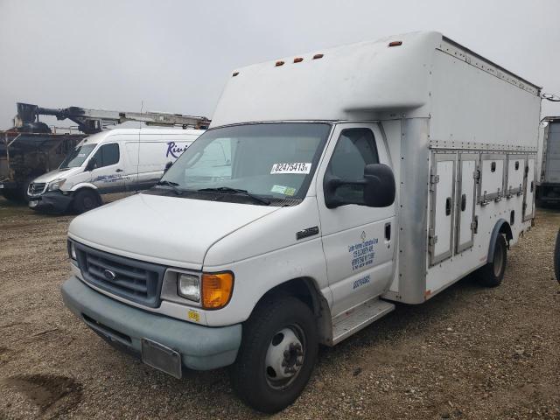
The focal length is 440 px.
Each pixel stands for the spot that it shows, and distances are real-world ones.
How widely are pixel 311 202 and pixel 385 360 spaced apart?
177cm

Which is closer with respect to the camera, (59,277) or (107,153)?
(59,277)

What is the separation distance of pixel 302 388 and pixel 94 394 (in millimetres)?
1682

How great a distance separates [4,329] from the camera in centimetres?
484

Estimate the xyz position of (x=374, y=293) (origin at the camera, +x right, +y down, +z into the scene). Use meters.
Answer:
(0.89, 0.79, 4.14)

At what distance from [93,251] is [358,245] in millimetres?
2149

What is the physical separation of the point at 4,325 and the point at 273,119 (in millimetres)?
3835

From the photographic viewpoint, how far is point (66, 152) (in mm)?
16000

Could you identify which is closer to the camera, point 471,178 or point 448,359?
point 448,359

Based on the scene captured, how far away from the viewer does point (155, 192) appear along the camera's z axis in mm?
4051

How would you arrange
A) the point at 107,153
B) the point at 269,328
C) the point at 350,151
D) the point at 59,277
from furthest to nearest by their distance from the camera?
1. the point at 107,153
2. the point at 59,277
3. the point at 350,151
4. the point at 269,328

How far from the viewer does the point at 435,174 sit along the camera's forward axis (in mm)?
4273

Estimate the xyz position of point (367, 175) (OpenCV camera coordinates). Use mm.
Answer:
(647, -257, 3252)

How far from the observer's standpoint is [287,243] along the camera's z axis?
10.2 ft

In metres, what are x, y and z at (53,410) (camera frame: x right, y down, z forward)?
(-1.72, 1.53, 3.33)

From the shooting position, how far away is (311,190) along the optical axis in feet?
11.0

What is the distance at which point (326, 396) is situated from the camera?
3457 mm

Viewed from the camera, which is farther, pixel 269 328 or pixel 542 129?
pixel 542 129

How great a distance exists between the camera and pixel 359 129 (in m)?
3.92

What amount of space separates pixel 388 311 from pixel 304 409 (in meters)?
1.35

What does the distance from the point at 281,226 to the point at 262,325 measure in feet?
2.29

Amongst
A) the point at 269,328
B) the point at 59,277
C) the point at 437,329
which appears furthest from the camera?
the point at 59,277

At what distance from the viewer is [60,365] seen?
4.00 meters
